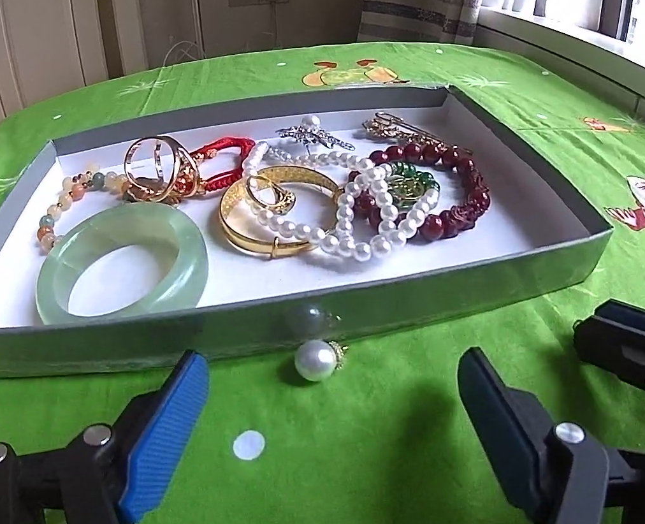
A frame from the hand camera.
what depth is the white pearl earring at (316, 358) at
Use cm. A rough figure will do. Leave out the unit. 12
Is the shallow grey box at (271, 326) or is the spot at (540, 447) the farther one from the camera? shallow grey box at (271, 326)
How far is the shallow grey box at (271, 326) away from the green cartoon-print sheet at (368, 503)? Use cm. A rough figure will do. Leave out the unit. 6
